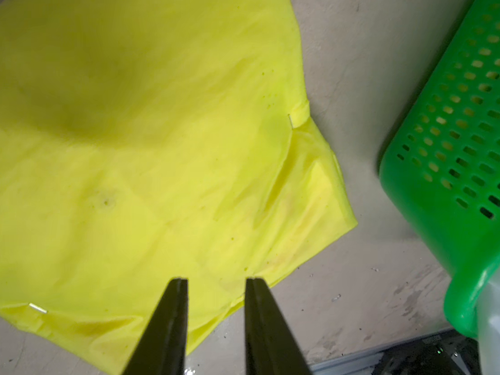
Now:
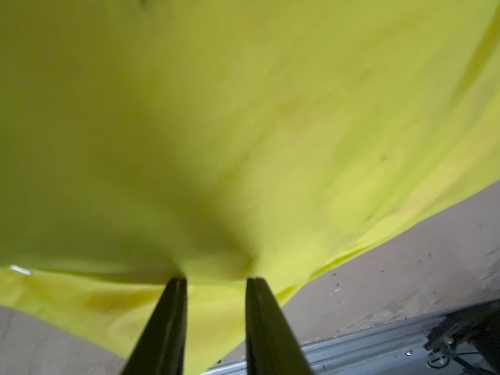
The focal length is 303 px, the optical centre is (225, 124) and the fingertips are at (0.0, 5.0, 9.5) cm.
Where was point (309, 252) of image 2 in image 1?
[211, 291]
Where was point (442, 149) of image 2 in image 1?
[277, 228]
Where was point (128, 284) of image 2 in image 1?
[103, 317]
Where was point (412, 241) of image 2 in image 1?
[317, 283]
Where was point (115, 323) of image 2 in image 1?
[94, 342]
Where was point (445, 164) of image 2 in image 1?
[290, 234]
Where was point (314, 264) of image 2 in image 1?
[222, 300]
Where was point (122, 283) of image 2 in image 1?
[99, 316]
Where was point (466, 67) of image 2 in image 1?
[270, 191]
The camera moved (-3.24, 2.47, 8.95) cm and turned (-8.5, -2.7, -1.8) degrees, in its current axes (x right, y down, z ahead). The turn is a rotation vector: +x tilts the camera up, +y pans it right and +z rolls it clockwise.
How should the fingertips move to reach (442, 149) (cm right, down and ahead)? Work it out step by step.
Same point in image 1: (277, 228)
Lens distortion: small
With the camera's turn undone = (277, 228) rotated by (8.5, 2.7, 1.8) degrees = (287, 182)
Shift in x = 287 − 442 = -155 px
Pixels from centre = 287 − 225 = 62 px
Depth = (focal length × move right − pixels from centre × move ahead) ÷ shift = (303 × (-3.24) − 62 × 8.95) ÷ (-155) = (-981.72 − 554.9) ÷ (-155) = -1536.62 ÷ (-155) = 9.9 cm
Right of the camera = (x − centre x) × depth ÷ focal length = (442 − 225) × 9.9 ÷ 303 = 7.1 cm
Down from the camera = (y − centre y) × depth ÷ focal length = (149 − 124) × 9.9 ÷ 303 = 0.8 cm
From the fingertips = (right, down, depth) − fingertips = (7.1, 0.8, 9.9) − (0.0, 5.0, 9.5) = (7.1, -4.2, 0.4) cm
If I closed now, would that point be between the fingertips? no
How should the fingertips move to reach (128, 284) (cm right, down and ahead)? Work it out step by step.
Same point in image 1: (103, 317)
Lens distortion: small, but non-square pixels can throw off triangulation
Depth by eye ≈ 10.7 cm
Right of the camera ≈ -3.4 cm
Down from the camera ≈ 5.3 cm
From the fingertips = (right, down, depth) − fingertips = (-3.4, 5.3, 10.7) − (0.0, 5.0, 9.5) = (-3.4, 0.3, 1.2) cm
If I closed now, would that point be between the fingertips? maybe
